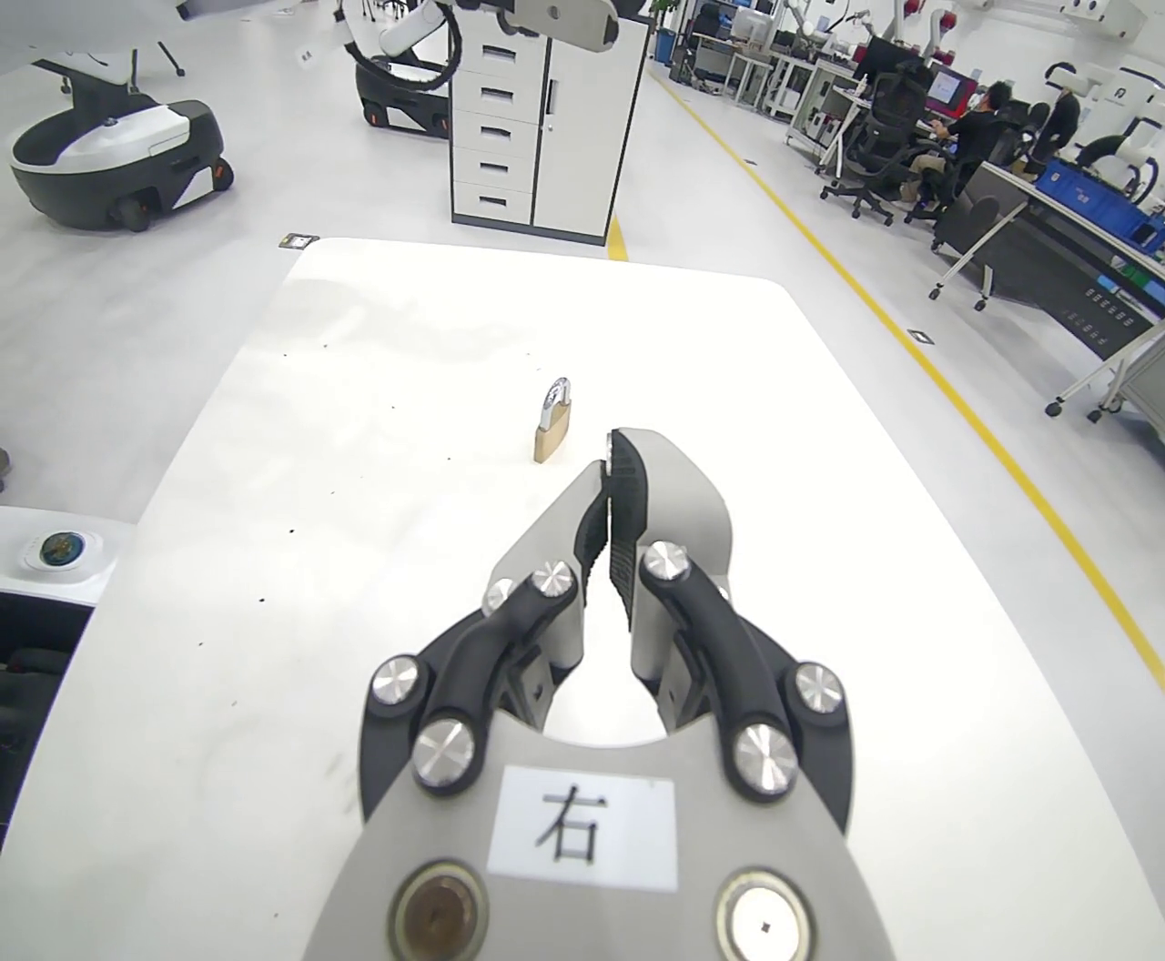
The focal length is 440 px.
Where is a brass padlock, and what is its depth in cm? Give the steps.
Pixel: (556, 409)
Edge pixels: (544, 461), (565, 377)
Span in the image = √((565 − 544)² + (461 − 377)²) = 87 px
Physical span ≈ 6.6 cm
Depth = focal length × physical span ÷ span in the image = 440 × 6.6 ÷ 87 = 33.4 cm
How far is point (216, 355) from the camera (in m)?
1.275
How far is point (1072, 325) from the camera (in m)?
2.091
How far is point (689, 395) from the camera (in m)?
0.409
